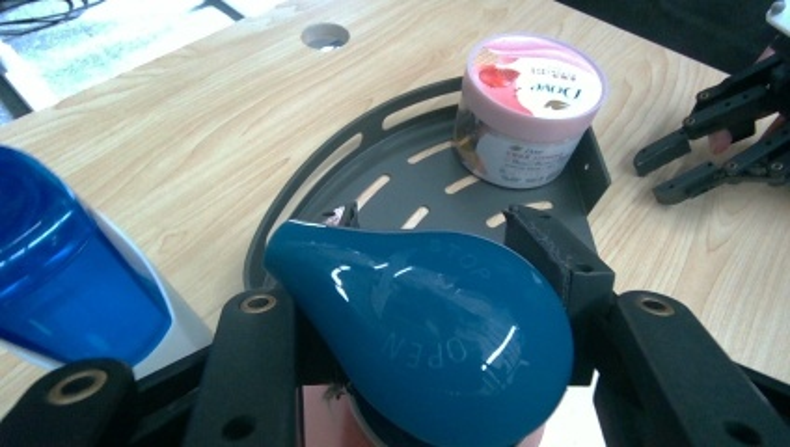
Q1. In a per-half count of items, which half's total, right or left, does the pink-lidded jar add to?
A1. right

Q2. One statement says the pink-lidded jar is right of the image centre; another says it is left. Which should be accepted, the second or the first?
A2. the first

